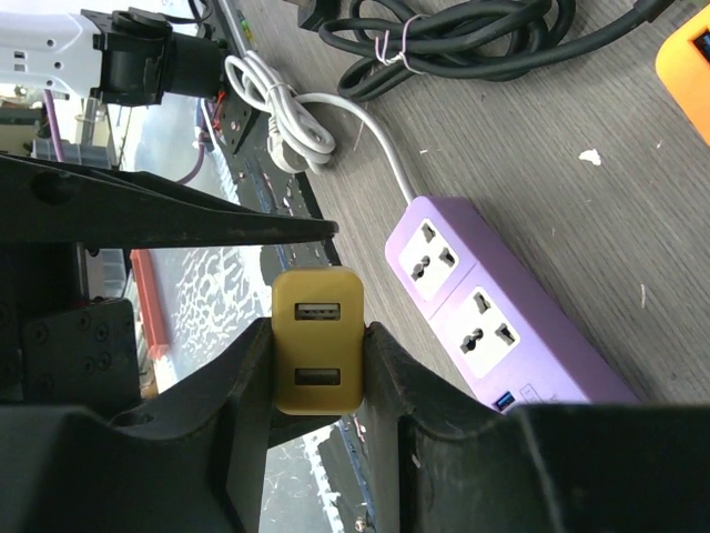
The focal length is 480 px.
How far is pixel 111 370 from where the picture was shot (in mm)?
157

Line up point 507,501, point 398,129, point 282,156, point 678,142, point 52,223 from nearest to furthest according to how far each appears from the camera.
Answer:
point 507,501
point 52,223
point 678,142
point 398,129
point 282,156

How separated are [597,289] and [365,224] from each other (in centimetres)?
17.1

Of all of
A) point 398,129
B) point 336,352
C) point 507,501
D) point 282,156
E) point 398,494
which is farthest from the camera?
point 282,156

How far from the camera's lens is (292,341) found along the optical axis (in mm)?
129

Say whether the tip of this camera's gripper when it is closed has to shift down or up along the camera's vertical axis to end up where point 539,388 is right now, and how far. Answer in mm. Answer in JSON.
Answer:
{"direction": "down", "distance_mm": 33}

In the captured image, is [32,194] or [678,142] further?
[678,142]

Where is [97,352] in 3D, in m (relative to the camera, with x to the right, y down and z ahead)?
(-0.084, 0.028, 0.151)

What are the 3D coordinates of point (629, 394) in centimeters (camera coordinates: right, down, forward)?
(11.6, 5.4, 20.9)

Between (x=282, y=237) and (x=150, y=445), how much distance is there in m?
0.10

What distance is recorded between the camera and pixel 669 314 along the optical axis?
19.8cm

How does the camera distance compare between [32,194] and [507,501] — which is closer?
[507,501]

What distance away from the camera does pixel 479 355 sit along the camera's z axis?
0.774ft

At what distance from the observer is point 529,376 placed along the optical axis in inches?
8.46

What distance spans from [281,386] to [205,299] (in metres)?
0.52

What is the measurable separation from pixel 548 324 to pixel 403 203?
0.13 metres

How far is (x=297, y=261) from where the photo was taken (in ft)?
1.41

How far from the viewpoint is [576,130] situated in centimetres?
22.6

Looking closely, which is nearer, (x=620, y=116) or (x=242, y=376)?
(x=242, y=376)

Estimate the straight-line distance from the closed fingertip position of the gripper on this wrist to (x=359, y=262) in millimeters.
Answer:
212

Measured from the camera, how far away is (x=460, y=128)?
0.28m

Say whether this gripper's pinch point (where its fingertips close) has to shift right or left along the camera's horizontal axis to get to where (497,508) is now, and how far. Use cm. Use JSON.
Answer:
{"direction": "right", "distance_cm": 2.6}

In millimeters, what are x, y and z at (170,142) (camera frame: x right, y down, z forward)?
(-288, -193, 732)

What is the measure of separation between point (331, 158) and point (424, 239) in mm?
152

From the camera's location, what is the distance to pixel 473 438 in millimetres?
43

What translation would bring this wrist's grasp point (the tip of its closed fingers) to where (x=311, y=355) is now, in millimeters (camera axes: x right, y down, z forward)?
(0, 4, -19)

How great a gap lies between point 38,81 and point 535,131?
1.359ft
